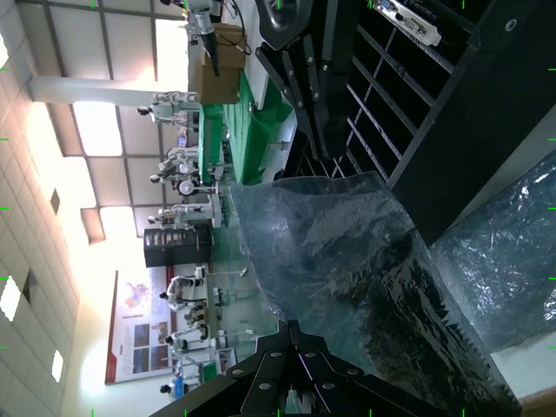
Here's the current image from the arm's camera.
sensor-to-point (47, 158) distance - 6.20 m
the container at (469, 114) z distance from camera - 0.34 m
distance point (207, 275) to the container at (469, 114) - 4.73 m
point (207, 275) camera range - 4.81 m
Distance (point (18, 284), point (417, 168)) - 6.42 m
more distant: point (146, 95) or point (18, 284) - Point (146, 95)
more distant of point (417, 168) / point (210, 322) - Point (210, 322)
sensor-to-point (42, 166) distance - 5.97 m
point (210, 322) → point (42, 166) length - 4.21 m
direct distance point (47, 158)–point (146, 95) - 2.20 m
